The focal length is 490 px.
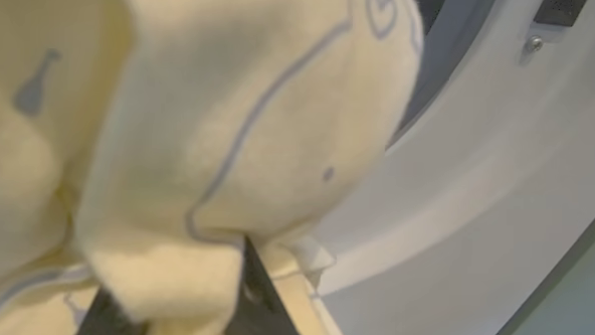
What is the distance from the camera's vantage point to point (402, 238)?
35.9cm

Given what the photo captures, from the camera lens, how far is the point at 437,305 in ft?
1.34

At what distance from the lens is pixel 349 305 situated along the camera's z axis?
0.39 metres

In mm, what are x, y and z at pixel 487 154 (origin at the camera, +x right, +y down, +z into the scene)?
(115, -7, 332)

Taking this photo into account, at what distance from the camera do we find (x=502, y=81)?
0.30m

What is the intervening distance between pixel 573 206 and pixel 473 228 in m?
0.07

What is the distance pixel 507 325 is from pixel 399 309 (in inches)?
4.57

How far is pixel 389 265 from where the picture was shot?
0.36m

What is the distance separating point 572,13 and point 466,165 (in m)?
0.10

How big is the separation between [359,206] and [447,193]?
0.06 metres

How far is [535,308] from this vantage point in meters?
0.44

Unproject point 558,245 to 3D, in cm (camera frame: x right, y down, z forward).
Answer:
(18.1, 5.6, 38.6)

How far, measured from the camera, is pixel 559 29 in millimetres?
287

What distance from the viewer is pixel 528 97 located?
1.022 ft

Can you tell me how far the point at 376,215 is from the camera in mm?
353

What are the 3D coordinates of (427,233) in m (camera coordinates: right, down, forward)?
(0.085, 0.046, 0.354)
